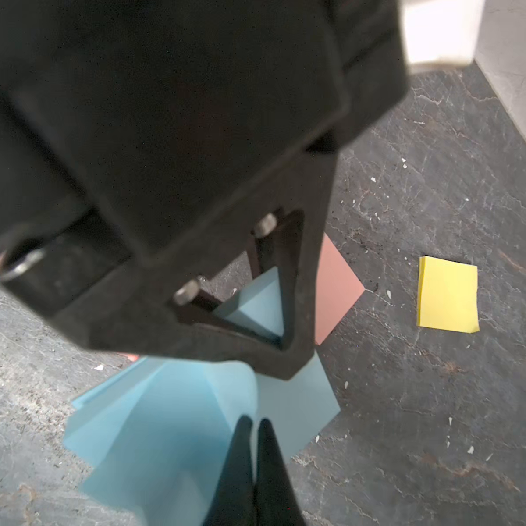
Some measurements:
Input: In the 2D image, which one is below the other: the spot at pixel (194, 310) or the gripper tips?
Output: the gripper tips
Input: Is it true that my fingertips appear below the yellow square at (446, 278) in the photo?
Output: yes
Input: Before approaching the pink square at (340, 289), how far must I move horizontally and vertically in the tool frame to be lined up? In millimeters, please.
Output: right: 80 / down: 67
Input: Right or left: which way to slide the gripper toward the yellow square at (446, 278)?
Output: right
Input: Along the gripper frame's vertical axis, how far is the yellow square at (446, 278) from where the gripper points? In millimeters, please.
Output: down: 84
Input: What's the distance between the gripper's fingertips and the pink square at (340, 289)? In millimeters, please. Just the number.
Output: 220
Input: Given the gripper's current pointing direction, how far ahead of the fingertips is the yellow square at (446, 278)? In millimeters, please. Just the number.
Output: 247
